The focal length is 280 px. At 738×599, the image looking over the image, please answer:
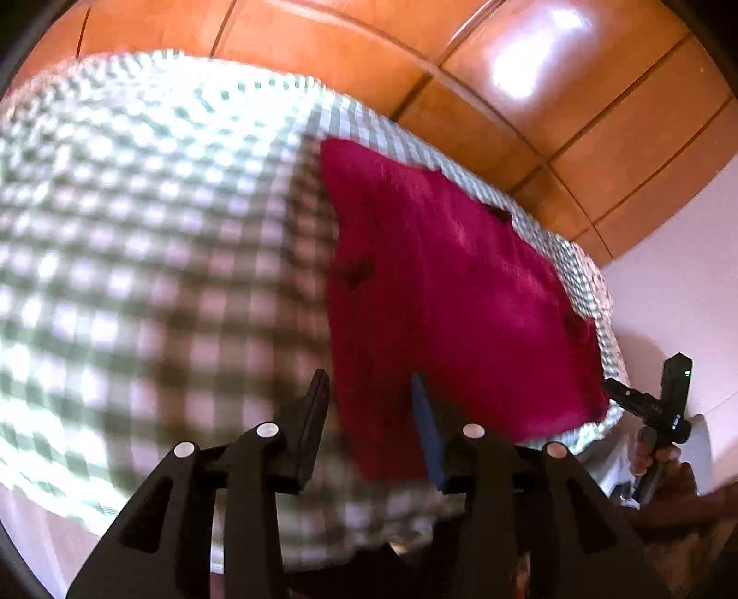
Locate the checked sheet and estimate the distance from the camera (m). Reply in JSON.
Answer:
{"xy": [152, 257], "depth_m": 0.126}

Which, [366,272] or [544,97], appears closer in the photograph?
[366,272]

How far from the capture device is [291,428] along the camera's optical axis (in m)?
0.082

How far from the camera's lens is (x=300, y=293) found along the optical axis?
17.1 cm

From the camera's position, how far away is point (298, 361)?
0.147 meters

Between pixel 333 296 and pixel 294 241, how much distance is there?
5.0 centimetres

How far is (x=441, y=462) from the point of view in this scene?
7.0 centimetres

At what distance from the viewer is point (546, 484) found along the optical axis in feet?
0.174

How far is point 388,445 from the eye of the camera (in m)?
0.143

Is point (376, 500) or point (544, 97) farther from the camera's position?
point (544, 97)

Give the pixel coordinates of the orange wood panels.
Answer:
(530, 83)

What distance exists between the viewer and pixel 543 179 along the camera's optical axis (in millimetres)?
604

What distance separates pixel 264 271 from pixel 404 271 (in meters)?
0.091

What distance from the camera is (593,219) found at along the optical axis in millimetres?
715

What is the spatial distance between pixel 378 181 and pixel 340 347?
155 mm

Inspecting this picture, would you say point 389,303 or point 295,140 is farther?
point 295,140

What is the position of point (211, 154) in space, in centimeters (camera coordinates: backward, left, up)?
(-18.7, 13.4, 13.2)

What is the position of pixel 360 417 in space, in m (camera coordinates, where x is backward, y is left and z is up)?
(-0.146, 0.005, -0.058)

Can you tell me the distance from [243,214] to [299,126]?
0.529 feet
